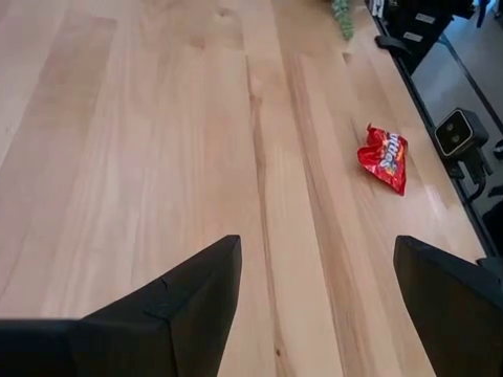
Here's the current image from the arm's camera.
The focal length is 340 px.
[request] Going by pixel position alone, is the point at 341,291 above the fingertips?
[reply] no
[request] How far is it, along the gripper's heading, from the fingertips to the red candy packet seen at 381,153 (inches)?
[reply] about 10 in
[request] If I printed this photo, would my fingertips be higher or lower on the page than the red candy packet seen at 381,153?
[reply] lower
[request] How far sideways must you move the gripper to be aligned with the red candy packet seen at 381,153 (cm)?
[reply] right: 8 cm
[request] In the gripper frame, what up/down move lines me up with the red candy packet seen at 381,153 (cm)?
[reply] down: 3 cm
